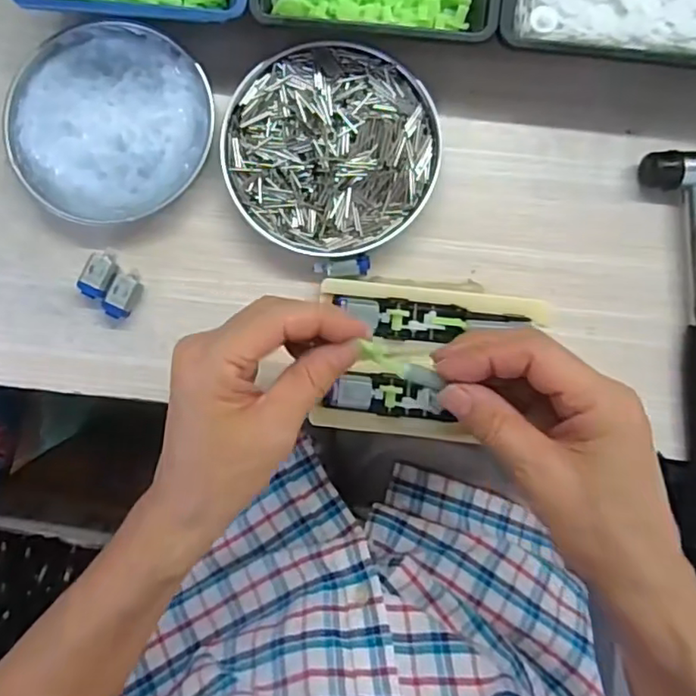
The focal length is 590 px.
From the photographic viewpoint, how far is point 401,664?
378 millimetres

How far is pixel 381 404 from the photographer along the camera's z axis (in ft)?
1.21

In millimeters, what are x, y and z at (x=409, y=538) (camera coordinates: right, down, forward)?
(40, 130, 452)

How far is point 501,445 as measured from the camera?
295 millimetres

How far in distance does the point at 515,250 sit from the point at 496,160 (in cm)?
6.0

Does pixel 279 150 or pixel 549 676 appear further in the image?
pixel 549 676

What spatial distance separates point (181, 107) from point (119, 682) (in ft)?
1.05

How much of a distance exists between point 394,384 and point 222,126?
0.19 meters

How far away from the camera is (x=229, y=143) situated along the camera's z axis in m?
0.35

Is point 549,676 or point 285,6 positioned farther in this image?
point 549,676

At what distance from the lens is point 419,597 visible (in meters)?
0.42

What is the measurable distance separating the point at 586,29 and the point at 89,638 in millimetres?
413

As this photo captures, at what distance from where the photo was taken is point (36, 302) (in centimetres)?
36.5

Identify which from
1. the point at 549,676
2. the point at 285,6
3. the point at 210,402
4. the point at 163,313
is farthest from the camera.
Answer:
the point at 549,676

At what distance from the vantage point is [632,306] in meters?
0.40

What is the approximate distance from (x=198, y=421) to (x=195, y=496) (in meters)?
0.03

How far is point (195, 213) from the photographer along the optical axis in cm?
36.8

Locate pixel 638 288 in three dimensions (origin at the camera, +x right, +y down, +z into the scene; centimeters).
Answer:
(18.0, -4.1, 39.7)

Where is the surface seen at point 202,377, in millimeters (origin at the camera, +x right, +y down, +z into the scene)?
(-66, 12, 262)

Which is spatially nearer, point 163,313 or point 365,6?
point 365,6

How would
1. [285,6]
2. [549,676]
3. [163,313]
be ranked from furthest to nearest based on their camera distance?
[549,676] → [163,313] → [285,6]

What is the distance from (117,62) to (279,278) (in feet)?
0.59

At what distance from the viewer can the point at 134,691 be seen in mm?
406
